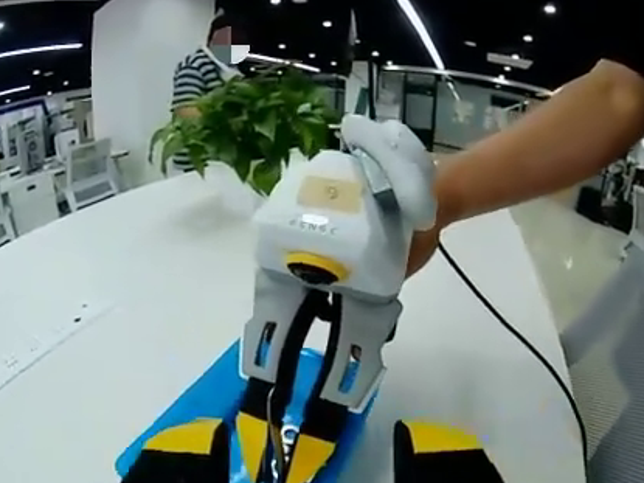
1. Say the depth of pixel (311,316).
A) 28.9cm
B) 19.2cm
B
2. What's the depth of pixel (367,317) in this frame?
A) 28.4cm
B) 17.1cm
B
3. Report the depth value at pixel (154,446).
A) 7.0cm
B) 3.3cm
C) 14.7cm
A
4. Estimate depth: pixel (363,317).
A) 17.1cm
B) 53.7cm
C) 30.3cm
A
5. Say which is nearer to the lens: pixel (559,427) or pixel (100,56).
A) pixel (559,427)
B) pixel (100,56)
A
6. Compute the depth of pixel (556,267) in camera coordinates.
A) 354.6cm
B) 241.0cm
B
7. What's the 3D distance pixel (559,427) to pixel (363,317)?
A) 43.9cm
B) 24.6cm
B
